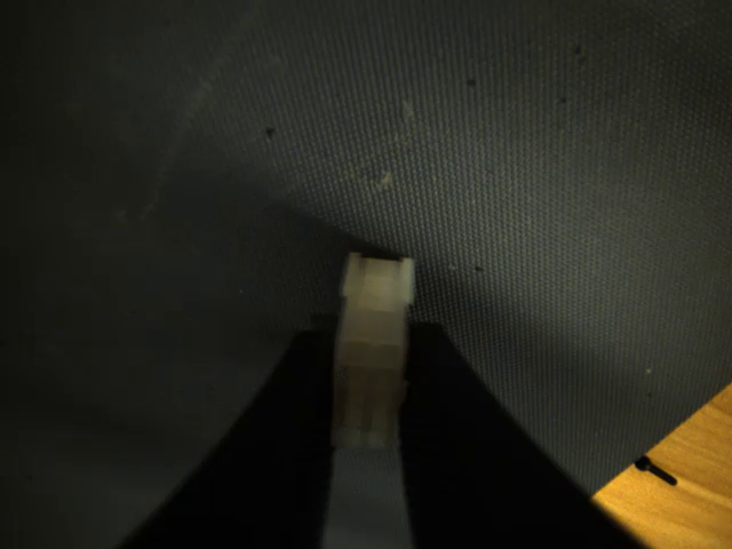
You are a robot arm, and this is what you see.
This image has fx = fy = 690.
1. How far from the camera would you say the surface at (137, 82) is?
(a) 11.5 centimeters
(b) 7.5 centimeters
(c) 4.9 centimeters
a
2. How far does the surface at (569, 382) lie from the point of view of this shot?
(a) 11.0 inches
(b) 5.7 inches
b
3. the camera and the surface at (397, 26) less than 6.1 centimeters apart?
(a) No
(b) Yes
a
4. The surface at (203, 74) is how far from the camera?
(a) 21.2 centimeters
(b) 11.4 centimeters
b
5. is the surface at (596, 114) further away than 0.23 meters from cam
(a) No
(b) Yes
a
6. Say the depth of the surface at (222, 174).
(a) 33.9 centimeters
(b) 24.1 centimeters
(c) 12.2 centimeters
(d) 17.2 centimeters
c
